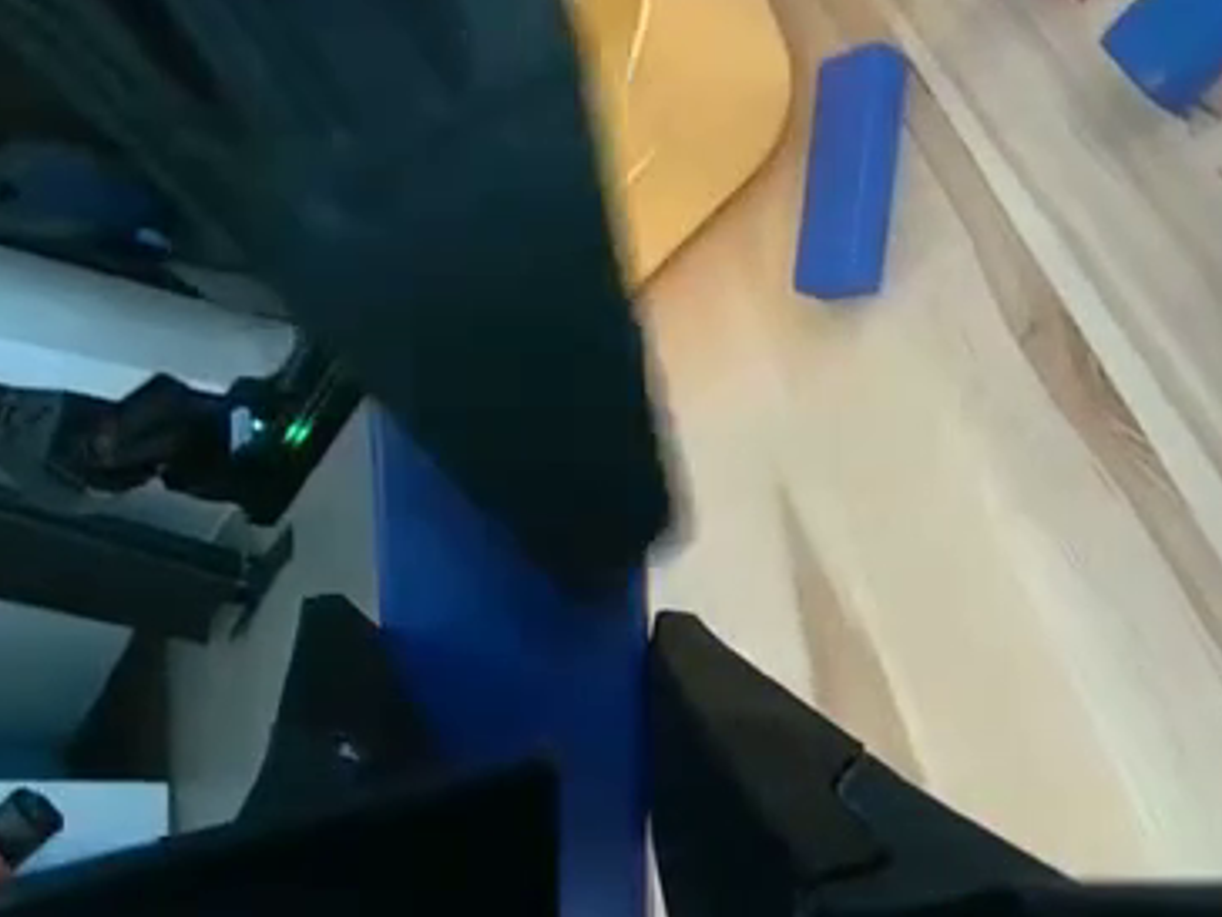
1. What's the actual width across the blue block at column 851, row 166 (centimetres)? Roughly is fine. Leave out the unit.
3
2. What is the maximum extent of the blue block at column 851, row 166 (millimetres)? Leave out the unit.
78
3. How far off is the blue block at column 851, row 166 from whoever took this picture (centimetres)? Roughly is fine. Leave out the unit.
34
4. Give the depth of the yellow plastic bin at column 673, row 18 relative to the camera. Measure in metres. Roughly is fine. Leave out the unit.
0.33
